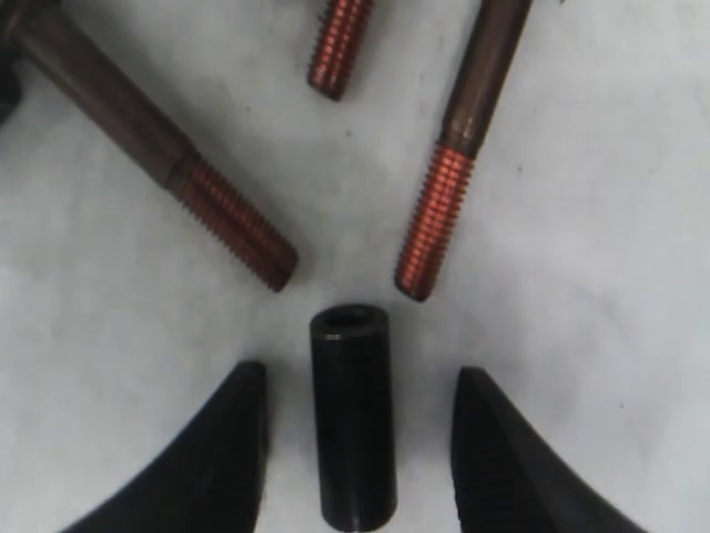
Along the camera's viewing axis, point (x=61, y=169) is 4.0 inches out.
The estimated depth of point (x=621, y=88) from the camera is 4.2 inches.
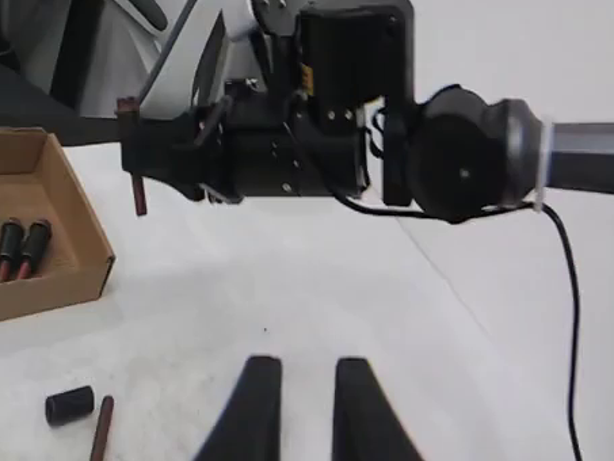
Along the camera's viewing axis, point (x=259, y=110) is 14.6 inches out.
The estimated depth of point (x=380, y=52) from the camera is 13.0 inches.
